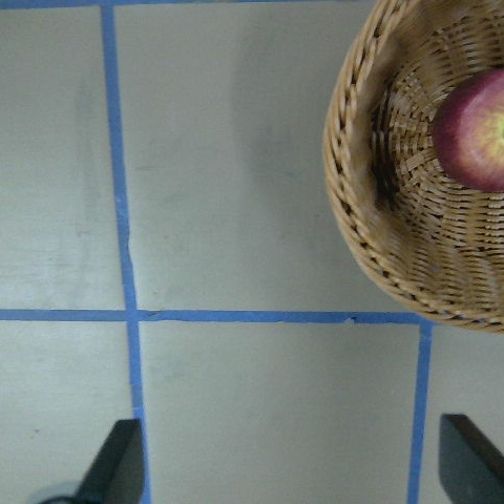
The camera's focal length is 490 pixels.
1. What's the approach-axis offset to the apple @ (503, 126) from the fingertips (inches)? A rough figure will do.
That'd be 5 inches.
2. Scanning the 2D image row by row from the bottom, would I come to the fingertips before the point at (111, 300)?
Yes.
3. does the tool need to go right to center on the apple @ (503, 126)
Yes.
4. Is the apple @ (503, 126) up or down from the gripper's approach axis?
Shift up.
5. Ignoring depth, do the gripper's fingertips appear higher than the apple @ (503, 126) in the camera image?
No.
